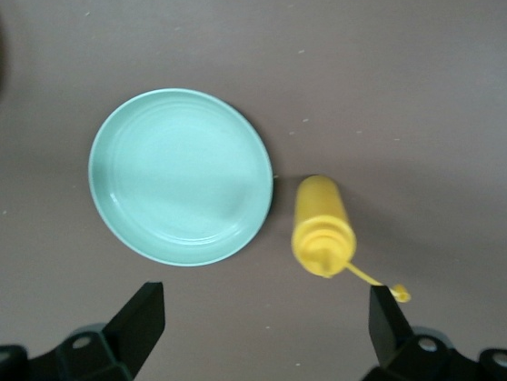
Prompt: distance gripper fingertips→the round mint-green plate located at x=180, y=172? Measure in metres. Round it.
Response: 0.27

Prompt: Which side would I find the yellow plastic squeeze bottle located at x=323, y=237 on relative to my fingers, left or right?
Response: right

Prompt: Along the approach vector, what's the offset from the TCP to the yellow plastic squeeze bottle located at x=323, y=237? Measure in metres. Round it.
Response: 0.10

